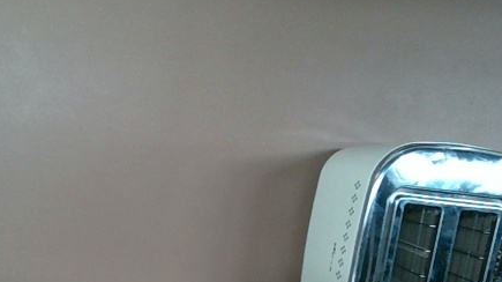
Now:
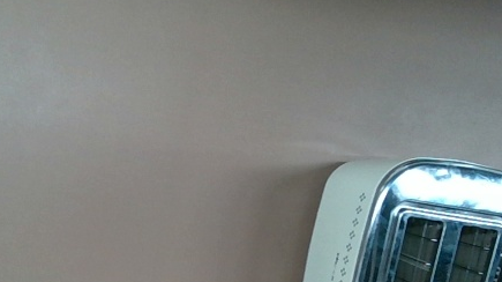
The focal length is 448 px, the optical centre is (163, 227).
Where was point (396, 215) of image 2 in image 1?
[392, 202]
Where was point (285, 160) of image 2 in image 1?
[279, 149]
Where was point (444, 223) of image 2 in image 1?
[442, 208]
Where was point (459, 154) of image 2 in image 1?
[457, 136]
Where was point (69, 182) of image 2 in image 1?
[60, 182]
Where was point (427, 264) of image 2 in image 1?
[426, 250]
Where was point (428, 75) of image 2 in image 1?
[422, 56]
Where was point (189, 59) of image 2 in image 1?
[176, 51]
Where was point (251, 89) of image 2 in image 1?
[240, 79]
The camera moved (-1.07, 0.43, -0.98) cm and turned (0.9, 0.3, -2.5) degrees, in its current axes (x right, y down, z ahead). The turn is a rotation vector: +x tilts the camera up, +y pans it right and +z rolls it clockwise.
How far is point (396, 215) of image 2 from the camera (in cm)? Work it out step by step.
In image 1: (392, 202)
Lens distortion: small
Without the rotation = (392, 202) rotated by (-0.9, -0.3, 2.5) degrees = (390, 219)
Disparity in x = 390 − 396 = -6 px, too small to triangulate
Depth by eye ≈ 41.9 cm
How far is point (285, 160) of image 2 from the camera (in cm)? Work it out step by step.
In image 1: (279, 149)
Lens distortion: small
Without the rotation = (279, 149) rotated by (-0.9, -0.3, 2.5) degrees = (279, 161)
Disparity in x = 279 − 285 = -6 px, too small to triangulate
Depth by eye ≈ 59.2 cm
